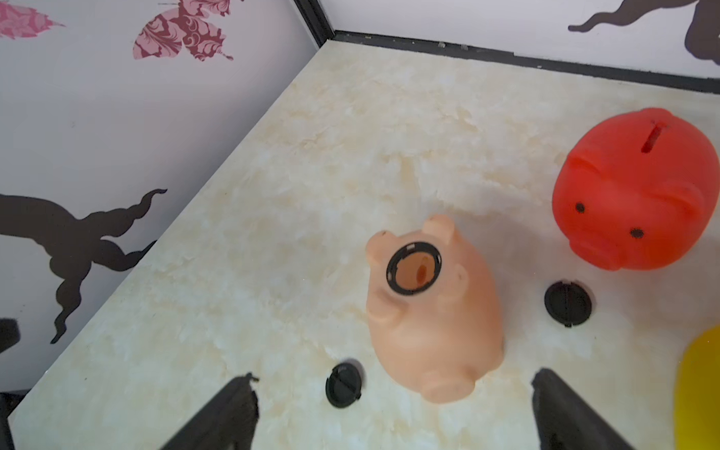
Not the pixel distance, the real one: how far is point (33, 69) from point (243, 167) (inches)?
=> 10.1
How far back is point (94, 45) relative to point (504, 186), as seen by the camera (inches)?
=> 4.3
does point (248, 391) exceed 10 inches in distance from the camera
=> No.
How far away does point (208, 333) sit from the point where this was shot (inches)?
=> 17.1
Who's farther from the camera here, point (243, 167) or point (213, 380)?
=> point (243, 167)
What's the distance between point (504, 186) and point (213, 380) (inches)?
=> 14.7
